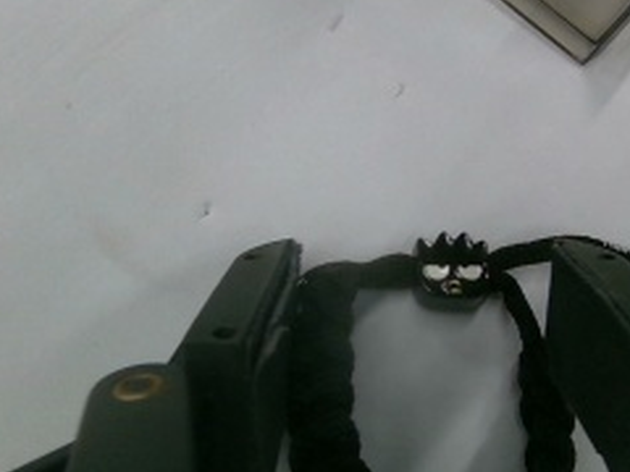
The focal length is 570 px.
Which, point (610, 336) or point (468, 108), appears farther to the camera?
point (468, 108)

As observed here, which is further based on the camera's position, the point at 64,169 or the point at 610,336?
the point at 64,169

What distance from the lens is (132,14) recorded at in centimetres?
13.0

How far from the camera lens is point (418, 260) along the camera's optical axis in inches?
4.27

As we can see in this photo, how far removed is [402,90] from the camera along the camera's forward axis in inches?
5.06

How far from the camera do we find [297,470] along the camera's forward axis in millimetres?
84

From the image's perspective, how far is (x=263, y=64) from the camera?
0.422ft

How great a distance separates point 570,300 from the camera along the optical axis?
82 millimetres

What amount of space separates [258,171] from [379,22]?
0.047 meters

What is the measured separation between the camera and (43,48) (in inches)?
4.98

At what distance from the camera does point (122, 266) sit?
113 mm

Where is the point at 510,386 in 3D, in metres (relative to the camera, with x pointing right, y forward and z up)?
(0.039, 0.109, -0.030)

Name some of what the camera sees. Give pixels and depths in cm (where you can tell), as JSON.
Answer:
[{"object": "small spiky-headed cartoon charm", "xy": [452, 274], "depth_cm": 10.7}, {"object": "black braided bracelet", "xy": [324, 394]}]

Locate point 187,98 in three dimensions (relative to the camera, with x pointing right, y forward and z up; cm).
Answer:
(-2.7, 12.5, 2.9)

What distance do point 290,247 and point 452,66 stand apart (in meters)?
0.066

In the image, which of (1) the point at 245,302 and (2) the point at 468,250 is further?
(2) the point at 468,250

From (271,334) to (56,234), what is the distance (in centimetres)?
5.9

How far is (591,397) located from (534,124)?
0.072m
